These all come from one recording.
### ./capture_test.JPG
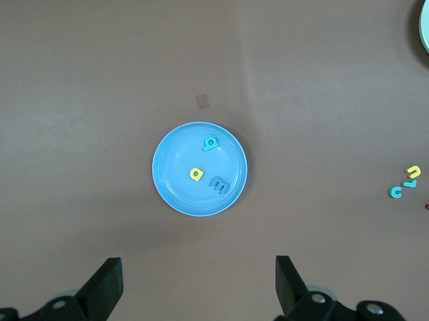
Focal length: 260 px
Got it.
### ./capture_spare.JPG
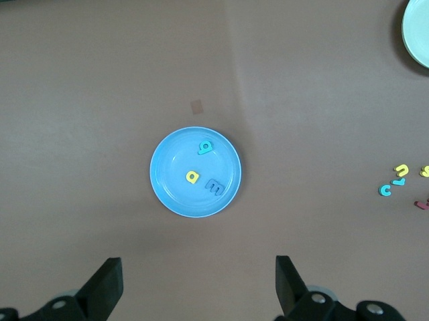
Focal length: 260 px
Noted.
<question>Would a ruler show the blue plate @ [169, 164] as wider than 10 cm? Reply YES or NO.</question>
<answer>YES</answer>
